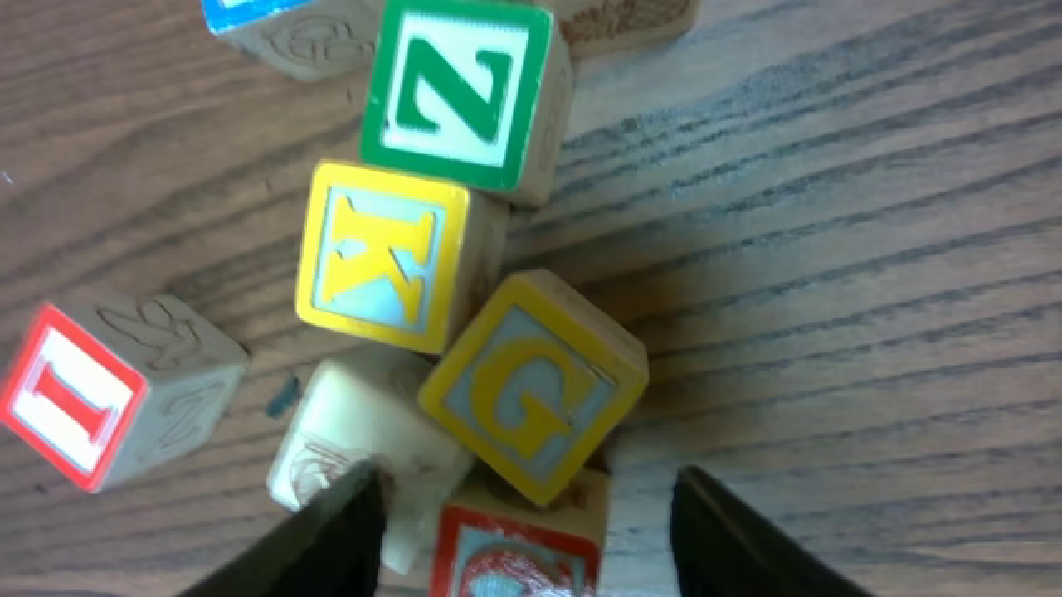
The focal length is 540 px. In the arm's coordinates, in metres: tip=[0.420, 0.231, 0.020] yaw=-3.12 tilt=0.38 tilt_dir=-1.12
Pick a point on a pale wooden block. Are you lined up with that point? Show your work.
Pale wooden block: pixel (126, 372)
Where the gripper would land: (524, 493)
Error right in the picture ≈ -0.082 m
Error up in the picture ≈ 0.018 m
Picture right, in the arm's axes = (cos(yaw), sin(yaw)) = (cos(-3.12), sin(-3.12)) = (-1.000, -0.022)
Picture up, in the arm's axes = (-sin(yaw), cos(yaw)) = (0.022, -1.000)
Move = error right × picture right + error up × picture up = -0.082 × (-1.000, -0.022) + 0.018 × (0.022, -1.000) = (0.082, -0.016) m
Goal = tip + move = (0.420, 0.231) + (0.082, -0.016) = (0.502, 0.215) m
Distance to move = √(0.082² + (-0.016)²) = 0.084 m
Lined up (within 0.02 m)? 0.084 ≥ 0.02, so no
